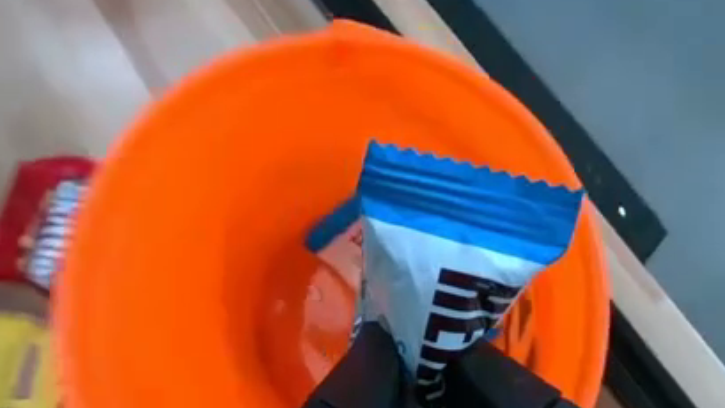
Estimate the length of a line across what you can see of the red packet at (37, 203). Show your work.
True size ≈ 6.5 cm
Endpoints: (7, 281), (55, 157)
Size in the image = sqrt((55 - 7)^2 + (281 - 157)^2) = 133 px
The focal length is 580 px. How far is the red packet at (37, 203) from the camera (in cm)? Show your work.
Depth = focal length * true size / size in the image = 580 * 6.5 / 133 = 28.3 cm
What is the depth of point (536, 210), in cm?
8.1
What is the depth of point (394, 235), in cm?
8.5
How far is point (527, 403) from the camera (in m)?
0.07
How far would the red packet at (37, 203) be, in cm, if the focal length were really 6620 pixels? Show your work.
Depth = focal length * true size / size in the image = 6620 * 6.5 / 133 = 323.5 cm
